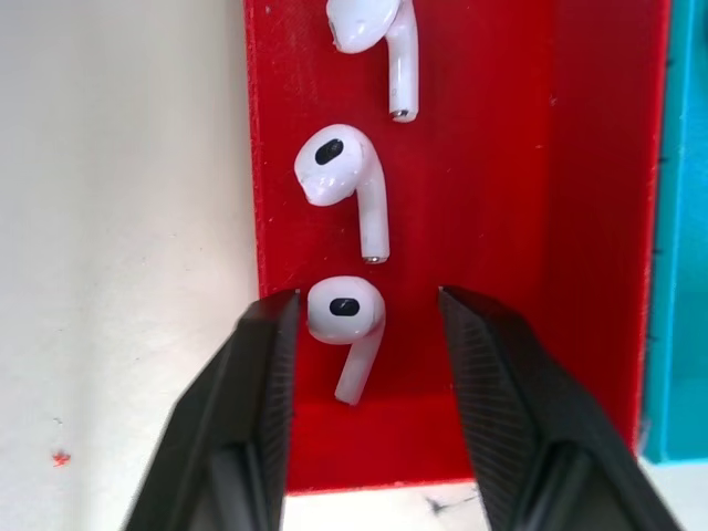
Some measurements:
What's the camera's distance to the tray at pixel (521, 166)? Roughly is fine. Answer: 11 cm
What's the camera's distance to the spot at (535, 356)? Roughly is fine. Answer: 7 cm
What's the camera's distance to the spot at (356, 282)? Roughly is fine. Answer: 10 cm
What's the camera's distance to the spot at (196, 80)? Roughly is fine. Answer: 11 cm
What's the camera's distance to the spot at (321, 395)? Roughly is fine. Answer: 11 cm
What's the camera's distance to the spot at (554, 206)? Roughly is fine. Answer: 11 cm
